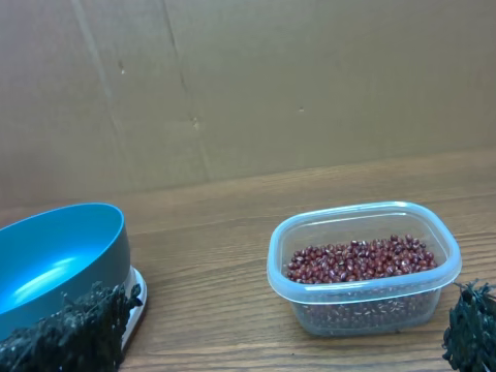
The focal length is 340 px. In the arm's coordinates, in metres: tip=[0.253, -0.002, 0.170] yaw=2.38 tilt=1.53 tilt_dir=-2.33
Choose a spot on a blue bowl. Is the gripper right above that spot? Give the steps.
Blue bowl: pixel (60, 251)
Where the gripper would land: below the picture
Offset right in the picture ≈ -0.282 m
Offset up in the picture ≈ 0.230 m
Picture right, in the arm's axes = (cos(yaw), sin(yaw)) = (cos(2.38), sin(2.38)) = (-0.724, 0.690)
Picture up, in the arm's axes = (-sin(yaw), cos(yaw)) = (-0.690, -0.724)
Move = offset right × picture right + offset up × picture up = -0.282 × (-0.724, 0.690) + 0.230 × (-0.690, -0.724) = (0.045, -0.361) m
New position = tip + move = (0.253, -0.002) + (0.045, -0.361) = (0.298, -0.363) m
Length of the move = √(0.045² + (-0.361)²) = 0.364 m
Lined up (within 0.02 m)? 0.364 ≥ 0.02, so no
